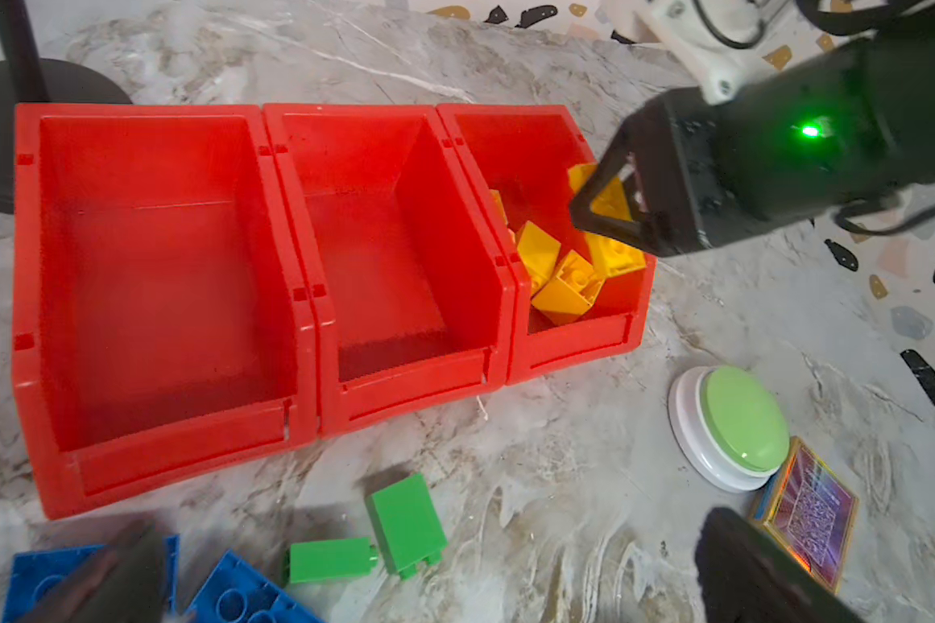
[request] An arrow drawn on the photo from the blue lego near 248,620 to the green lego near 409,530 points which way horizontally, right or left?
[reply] Right.
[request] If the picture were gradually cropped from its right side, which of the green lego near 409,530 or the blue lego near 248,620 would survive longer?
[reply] The blue lego.
